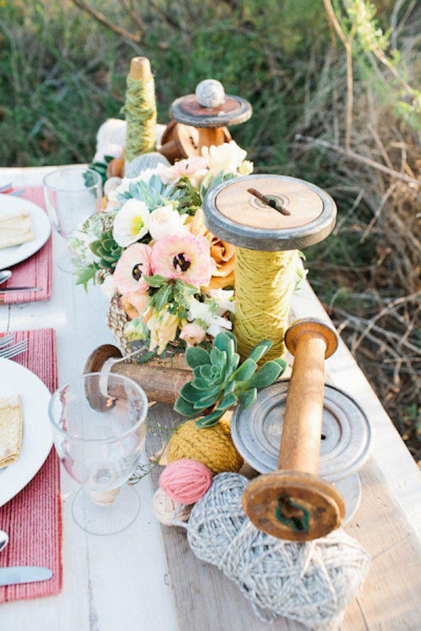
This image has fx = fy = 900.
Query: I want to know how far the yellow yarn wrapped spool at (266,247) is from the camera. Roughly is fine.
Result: 0.84 meters
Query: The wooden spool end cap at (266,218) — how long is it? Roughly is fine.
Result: 0.13 meters
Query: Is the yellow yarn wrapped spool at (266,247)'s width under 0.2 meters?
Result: Yes
